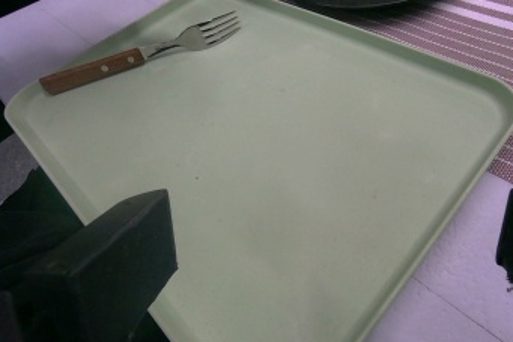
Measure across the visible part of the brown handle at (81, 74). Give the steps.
Actual size ~ 9.4 cm
Opposite edges: (44, 87), (140, 55)
Apparent size = sqrt((140 - 44)**2 + (87 - 55)**2) = 101 px
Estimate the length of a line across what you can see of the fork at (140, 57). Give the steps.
Actual size ~ 20.1 cm
Opposite edges: (45, 90), (239, 23)
Apparent size = sqrt((239 - 45)**2 + (90 - 23)**2) = 205 px
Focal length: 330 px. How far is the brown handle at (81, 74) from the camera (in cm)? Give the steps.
Distance from the camera = focal length * actual size / apparent size = 330 * 9.4 / 101 = 30.7 cm
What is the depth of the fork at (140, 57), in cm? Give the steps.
Distance from the camera = focal length * actual size / apparent size = 330 * 20.1 / 205 = 32.4 cm
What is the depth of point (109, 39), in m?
0.35
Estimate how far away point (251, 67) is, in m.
0.30
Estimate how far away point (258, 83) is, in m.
0.29
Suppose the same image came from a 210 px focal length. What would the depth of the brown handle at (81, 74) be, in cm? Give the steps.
Distance from the camera = focal length * actual size / apparent size = 210 * 9.4 / 101 = 19.5 cm
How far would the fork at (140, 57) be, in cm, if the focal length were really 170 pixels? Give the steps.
Distance from the camera = focal length * actual size / apparent size = 170 * 20.1 / 205 = 16.7 cm
